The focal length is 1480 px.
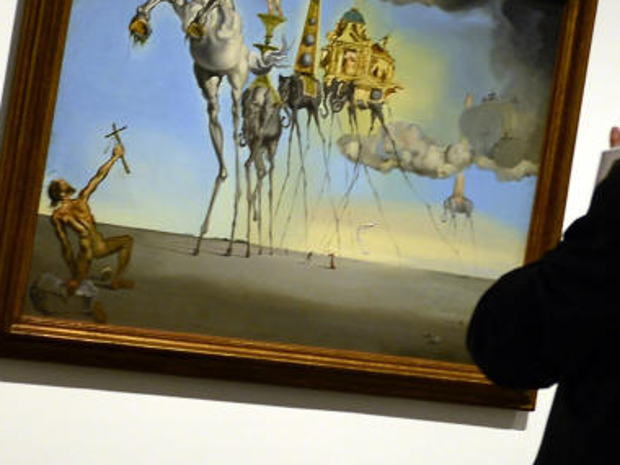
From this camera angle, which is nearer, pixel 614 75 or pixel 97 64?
pixel 97 64

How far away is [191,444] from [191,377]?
0.17m

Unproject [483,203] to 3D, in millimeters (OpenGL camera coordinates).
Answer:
(468, 79, -4030)

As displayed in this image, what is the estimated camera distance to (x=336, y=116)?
3.82 meters

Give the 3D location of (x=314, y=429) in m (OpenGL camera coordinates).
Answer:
(0.01, -0.52, -3.92)

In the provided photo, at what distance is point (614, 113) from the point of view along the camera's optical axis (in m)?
4.24

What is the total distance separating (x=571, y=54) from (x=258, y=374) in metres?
1.23

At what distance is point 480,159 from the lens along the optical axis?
401cm

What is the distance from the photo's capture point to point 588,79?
4207mm

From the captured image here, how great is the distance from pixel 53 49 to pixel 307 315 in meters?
0.95

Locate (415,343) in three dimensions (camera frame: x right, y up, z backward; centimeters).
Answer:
(28, -30, -398)

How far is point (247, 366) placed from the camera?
3.76 meters

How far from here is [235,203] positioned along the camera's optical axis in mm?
3719

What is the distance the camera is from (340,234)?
3.85m

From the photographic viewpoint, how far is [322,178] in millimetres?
3823

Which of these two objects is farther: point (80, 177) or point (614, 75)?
point (614, 75)

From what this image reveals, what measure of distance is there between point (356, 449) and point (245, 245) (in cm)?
66

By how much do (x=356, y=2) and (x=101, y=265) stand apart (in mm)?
945

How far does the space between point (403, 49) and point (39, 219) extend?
1.06m

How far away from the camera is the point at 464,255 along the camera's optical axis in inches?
158
